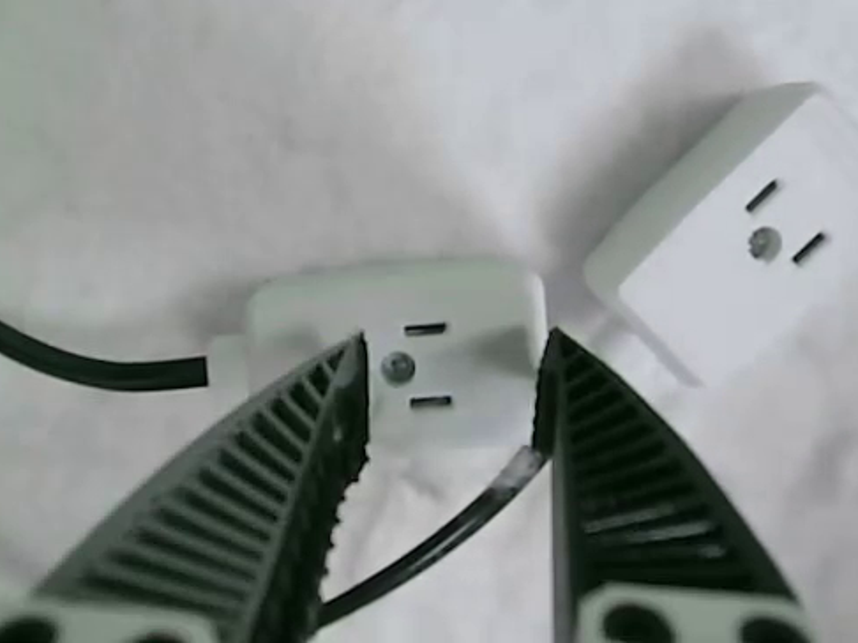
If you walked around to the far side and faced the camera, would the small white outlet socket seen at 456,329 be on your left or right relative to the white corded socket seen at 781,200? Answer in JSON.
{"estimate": "right"}
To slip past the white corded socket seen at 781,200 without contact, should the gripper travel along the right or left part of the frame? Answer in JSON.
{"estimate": "left"}
